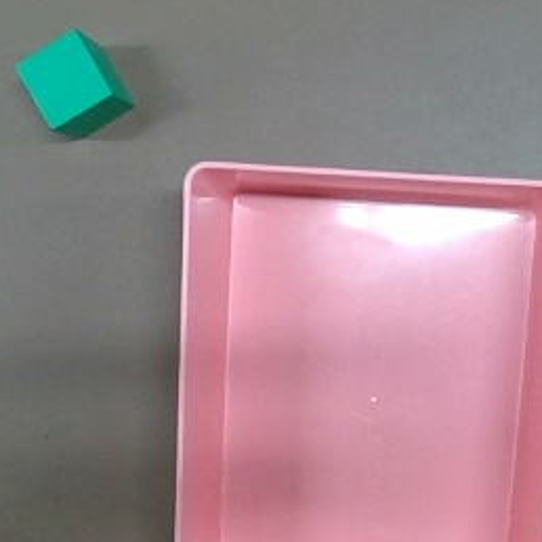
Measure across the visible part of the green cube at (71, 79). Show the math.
Physical size ≈ 6.5 cm
Edges: (49, 42), (101, 128)
Size in the image = √((101 - 49)² + (128 - 42)²) = 100 px
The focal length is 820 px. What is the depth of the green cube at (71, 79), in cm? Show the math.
Depth = focal length × physical size / size in the image = 820 × 6.5 / 100 = 53.3 cm
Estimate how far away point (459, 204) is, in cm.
58.6
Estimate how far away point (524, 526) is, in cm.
57.9
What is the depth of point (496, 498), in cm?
61.8
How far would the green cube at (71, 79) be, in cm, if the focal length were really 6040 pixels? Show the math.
Depth = focal length × physical size / size in the image = 6040 × 6.5 / 100 = 392.6 cm
